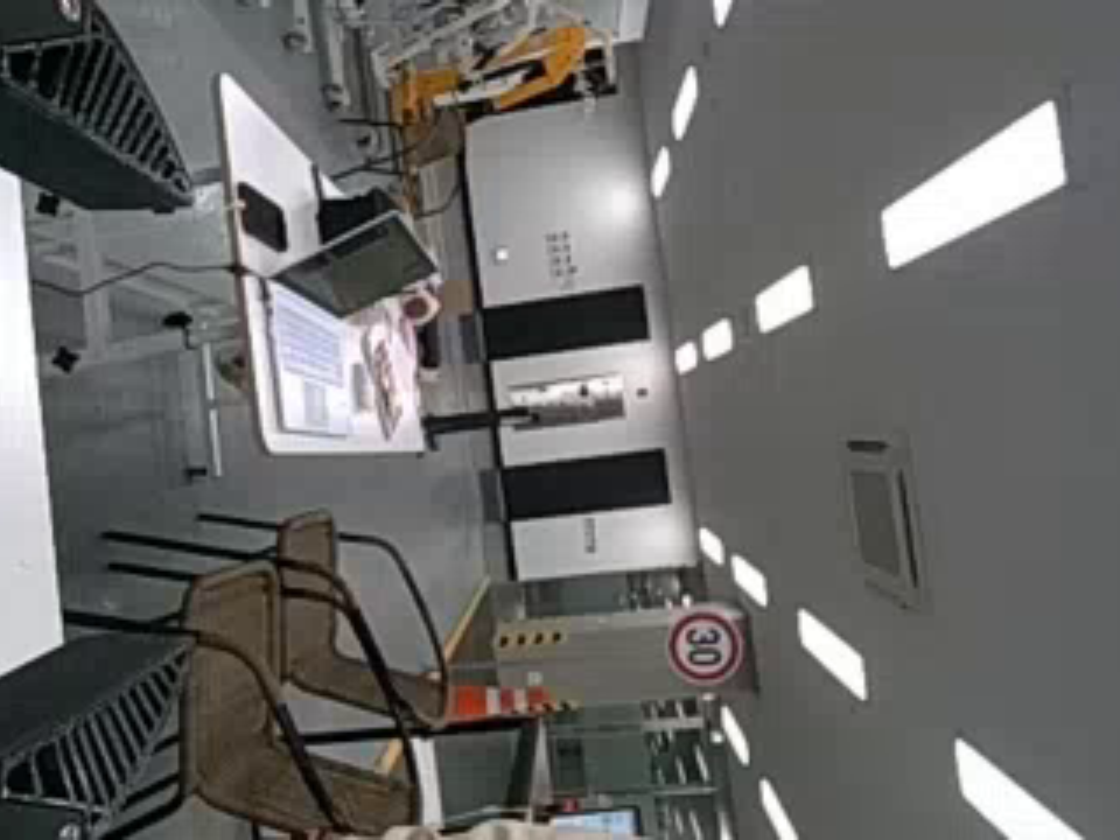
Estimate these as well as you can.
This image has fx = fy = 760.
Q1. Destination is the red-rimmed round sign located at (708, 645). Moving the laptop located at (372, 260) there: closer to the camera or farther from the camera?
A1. Farther.

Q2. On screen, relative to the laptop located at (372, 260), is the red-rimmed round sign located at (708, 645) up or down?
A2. Down.

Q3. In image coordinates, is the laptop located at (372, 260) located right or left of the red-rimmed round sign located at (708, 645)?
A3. Left.

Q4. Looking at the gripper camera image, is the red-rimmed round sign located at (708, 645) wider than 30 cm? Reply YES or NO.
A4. YES.

